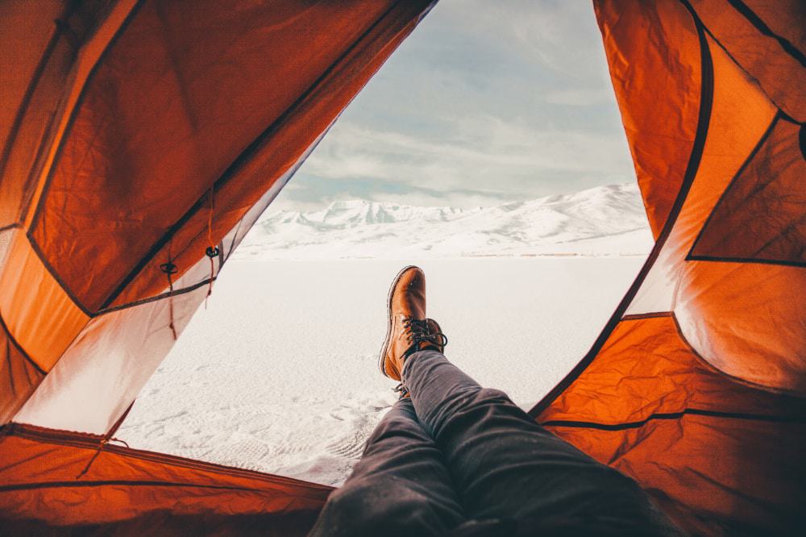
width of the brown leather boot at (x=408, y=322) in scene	130 mm.
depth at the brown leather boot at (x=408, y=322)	1077 mm.
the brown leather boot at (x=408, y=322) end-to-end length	290 mm.
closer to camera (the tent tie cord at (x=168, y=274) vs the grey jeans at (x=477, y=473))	The grey jeans.
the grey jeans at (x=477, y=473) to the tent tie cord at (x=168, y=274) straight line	551 mm.
